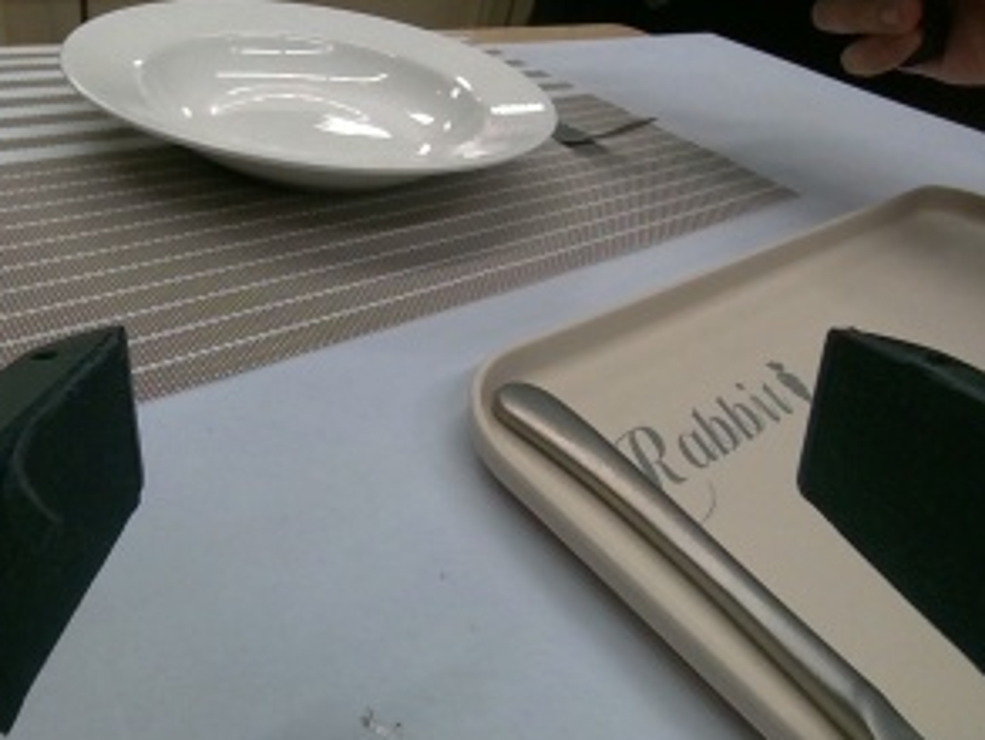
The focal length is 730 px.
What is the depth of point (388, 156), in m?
0.329
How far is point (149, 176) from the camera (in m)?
0.292
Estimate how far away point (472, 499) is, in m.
0.184
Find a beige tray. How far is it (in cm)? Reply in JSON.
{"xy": [939, 270], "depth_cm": 33.2}
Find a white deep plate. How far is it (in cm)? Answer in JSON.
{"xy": [327, 99], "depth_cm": 37.0}
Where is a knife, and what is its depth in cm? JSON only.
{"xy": [529, 408], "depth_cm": 20.1}
